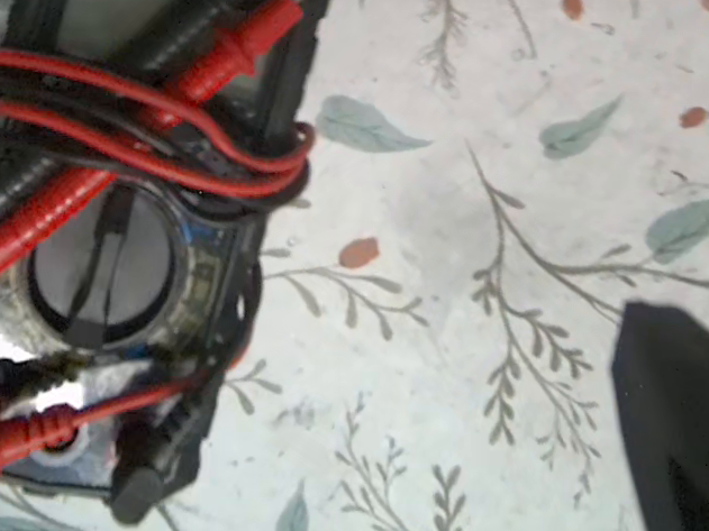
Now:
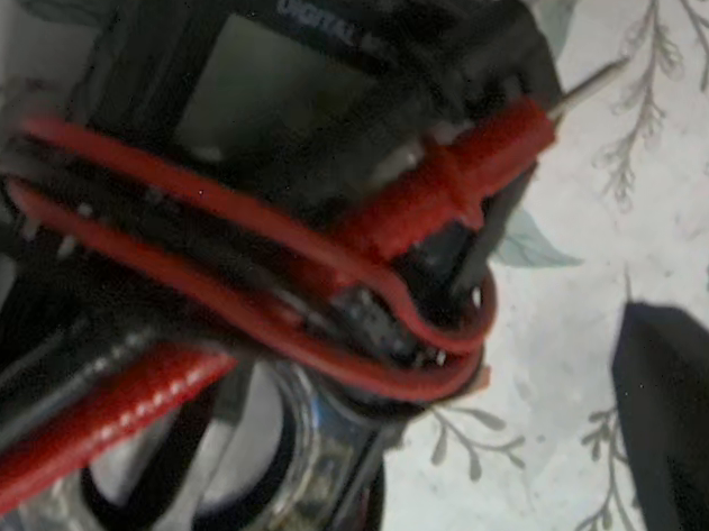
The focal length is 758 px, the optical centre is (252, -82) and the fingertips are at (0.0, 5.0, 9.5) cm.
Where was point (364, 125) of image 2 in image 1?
[175, 19]
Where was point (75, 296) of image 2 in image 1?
[4, 153]
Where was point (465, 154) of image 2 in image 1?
[246, 30]
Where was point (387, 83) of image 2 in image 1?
out of view
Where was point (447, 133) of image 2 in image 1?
[236, 20]
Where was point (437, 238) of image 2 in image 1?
[239, 91]
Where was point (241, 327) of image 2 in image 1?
[106, 152]
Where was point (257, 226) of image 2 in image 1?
[111, 87]
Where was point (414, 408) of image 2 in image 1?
[248, 210]
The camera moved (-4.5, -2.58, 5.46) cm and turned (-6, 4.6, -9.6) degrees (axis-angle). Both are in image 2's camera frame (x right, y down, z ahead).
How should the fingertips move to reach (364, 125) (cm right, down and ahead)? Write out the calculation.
Same point in image 1: (175, 19)
Lens distortion: small
Without the rotation = (175, 19) rotated by (6, -4.6, 9.6) degrees = (105, -79)
Shift in x = 105 − 364 = -259 px
Pixels from centre = 105 − 252 = -147 px
Depth = (focal length × move right − pixels from centre × move ahead) ÷ shift = (758 × (-4.5) − (-147) × 5.46) ÷ (-259) = (-3411 − (-802.62)) ÷ (-259) = -2608.38 ÷ (-259) = 10.1 cm
Right of the camera ≈ 1.5 cm
Down from the camera ≈ 2.6 cm
From the fingertips = (right, down, depth) − fingertips = (1.5, 2.6, 10.1) − (0.0, 5.0, 9.5) = (1.5, -2.4, 0.6) cm
Would closing now pinch that exact spot? no
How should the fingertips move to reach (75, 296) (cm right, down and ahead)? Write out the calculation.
Same point in image 1: (4, 153)
Lens distortion: small
Without the rotation = (4, 153) rotated by (6, -4.6, 9.6) degrees = (-88, 25)
Shift in y = 25 − 296 = -271 px
Pixels from centre = 25 − (-82) = 107 px
Depth = (focal length × move down − pixels from centre × move ahead) ÷ shift = (758 × (-2.58) − 107 × 5.46) ÷ (-271) = (-1955.64 − 584.22) ÷ (-271) = -2539.86 ÷ (-271) = 9.4 cm
Right of the camera ≈ -2.2 cm
Down from the camera ≈ 4.4 cm
From the fingertips = (right, down, depth) − fingertips = (-2.2, 4.4, 9.4) − (0.0, 5.0, 9.5) = (-2.2, -0.6, -0.1) cm
Would closing now pinch that exact spot? maybe
